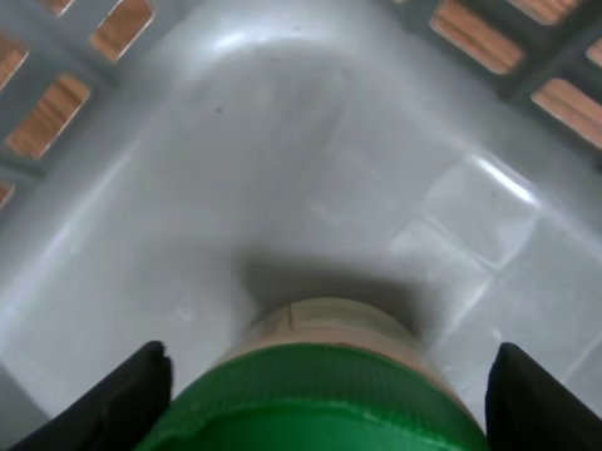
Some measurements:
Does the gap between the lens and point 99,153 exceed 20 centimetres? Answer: No
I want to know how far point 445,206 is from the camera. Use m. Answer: Depth: 0.129 metres.
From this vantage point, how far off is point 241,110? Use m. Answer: About 0.136 metres.
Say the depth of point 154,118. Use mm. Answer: 138 millimetres.
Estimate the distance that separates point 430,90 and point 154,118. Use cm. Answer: I'd say 9.1 centimetres.
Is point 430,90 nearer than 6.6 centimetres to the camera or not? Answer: No
